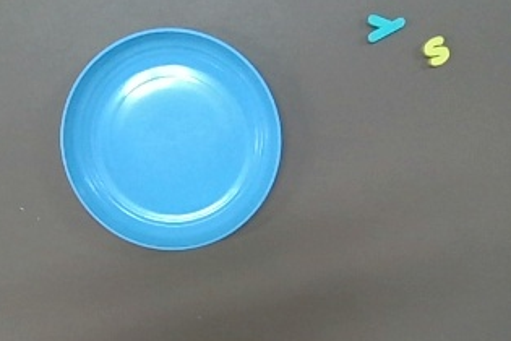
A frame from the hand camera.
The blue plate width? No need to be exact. Around 198mm.
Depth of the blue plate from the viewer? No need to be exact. Around 578mm.
